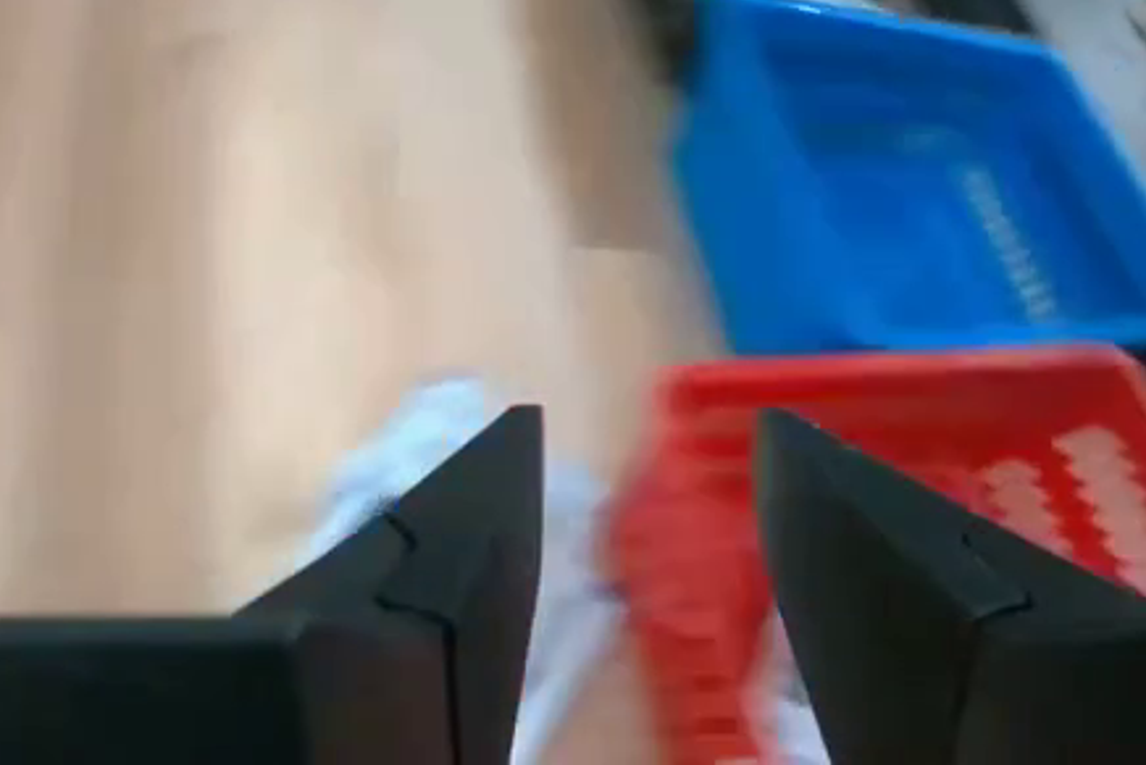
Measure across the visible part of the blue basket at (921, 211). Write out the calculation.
Actual size ≈ 15.4 cm
Edge pixels: (677, 172), (1126, 163)
Apparent size = √((1126 − 677)² + (172 − 163)²) = 449 px
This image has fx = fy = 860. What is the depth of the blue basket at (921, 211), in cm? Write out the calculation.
Depth = focal length × actual size ÷ apparent size = 860 × 15.4 ÷ 449 = 29.5 cm
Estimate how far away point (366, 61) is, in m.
0.26
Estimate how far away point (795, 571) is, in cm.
9.0
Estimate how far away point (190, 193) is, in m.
0.21
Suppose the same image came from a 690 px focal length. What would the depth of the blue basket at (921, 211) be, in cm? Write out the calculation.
Depth = focal length × actual size ÷ apparent size = 690 × 15.4 ÷ 449 = 23.7 cm
